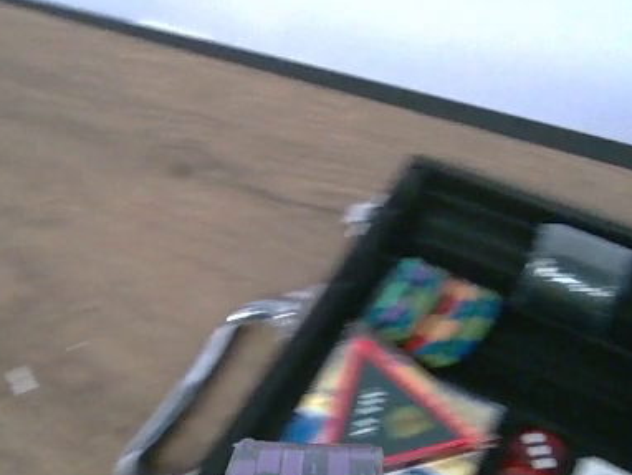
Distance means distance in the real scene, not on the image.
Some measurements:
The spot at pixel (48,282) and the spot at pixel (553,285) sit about 0.240 m from each other.
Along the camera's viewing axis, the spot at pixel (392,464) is 0.224 m out.
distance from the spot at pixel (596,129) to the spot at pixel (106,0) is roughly 0.354 m
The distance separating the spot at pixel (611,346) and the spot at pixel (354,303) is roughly 0.103 m.
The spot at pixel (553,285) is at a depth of 0.261 m.
